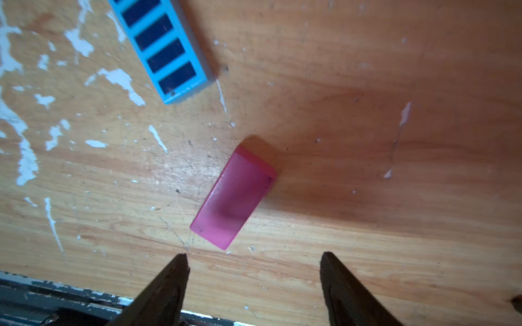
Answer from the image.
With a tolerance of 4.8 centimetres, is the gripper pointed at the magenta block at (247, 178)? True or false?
True.
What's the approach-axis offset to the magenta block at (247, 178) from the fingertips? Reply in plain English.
The gripper's remaining advance to be level with the magenta block at (247, 178) is 0.027 metres.
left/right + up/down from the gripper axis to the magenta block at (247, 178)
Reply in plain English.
The in-plane displacement from the gripper axis to the magenta block at (247, 178) amounts to 0.006 metres to the left and 0.032 metres up.
